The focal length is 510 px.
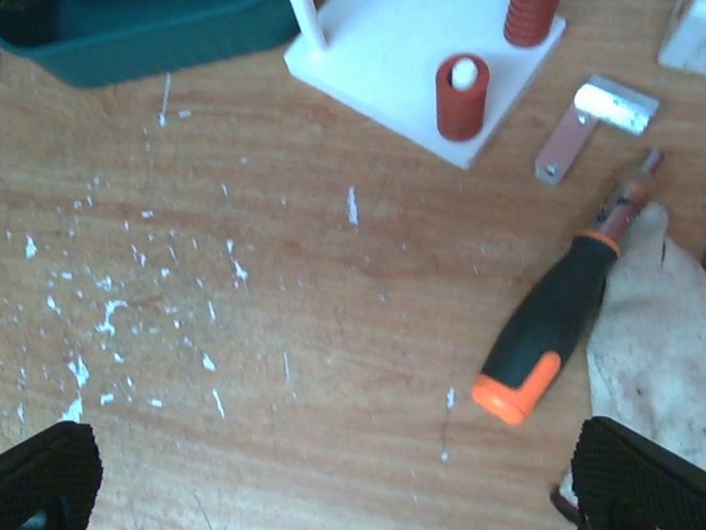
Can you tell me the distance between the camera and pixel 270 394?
1.066 ft

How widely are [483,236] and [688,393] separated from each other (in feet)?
0.461

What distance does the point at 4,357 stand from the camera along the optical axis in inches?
14.22

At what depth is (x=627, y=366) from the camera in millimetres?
281

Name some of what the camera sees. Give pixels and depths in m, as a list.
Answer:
- white peg plate (420,48): 0.356 m
- small metal scraper (590,119): 0.331 m
- pale work glove (681,336): 0.286 m

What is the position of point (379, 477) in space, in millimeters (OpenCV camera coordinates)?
(15, 127, 303)

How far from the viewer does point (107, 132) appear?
39.8 cm

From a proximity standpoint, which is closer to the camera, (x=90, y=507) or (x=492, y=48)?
(x=90, y=507)

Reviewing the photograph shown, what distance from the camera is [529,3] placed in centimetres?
30.3

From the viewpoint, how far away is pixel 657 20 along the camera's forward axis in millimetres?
350

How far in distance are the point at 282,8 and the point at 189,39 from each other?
7.0cm

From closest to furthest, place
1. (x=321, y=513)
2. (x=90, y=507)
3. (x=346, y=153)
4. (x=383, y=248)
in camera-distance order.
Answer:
(x=90, y=507)
(x=321, y=513)
(x=383, y=248)
(x=346, y=153)

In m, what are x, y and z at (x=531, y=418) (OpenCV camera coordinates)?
(0.104, 0.089, 0.298)

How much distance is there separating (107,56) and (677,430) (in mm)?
437

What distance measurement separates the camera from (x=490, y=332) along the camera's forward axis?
12.38 inches

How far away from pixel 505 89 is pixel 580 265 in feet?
0.421

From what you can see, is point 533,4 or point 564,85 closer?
point 533,4

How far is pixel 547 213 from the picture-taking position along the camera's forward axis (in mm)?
328
